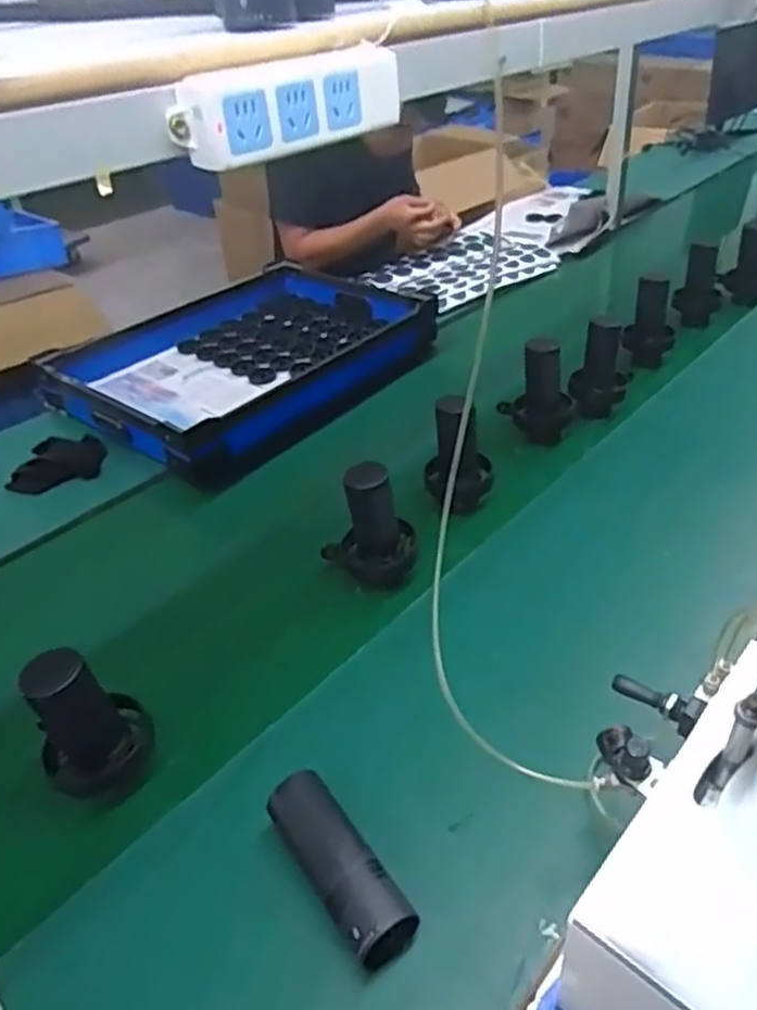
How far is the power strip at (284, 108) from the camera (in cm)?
50.3
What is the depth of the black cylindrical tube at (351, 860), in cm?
62.7
